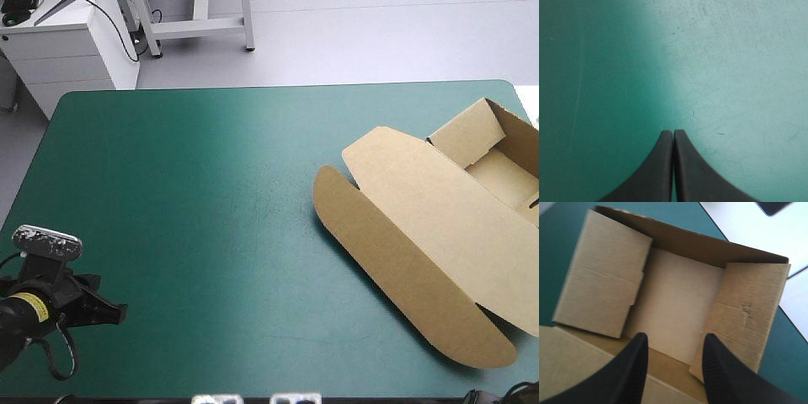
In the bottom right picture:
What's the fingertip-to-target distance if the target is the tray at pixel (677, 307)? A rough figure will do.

My estimate: 26 cm.

